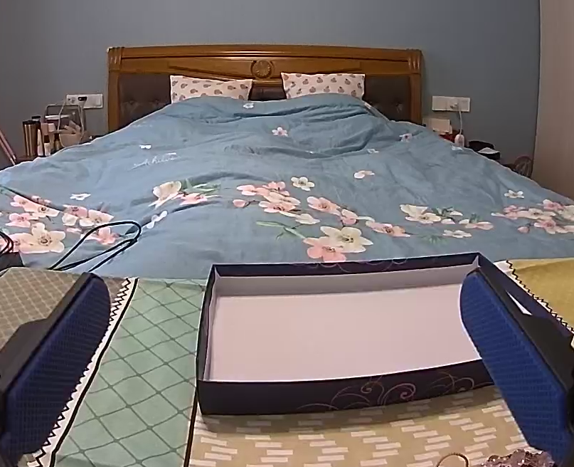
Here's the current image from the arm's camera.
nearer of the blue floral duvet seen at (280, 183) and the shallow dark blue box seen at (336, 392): the shallow dark blue box
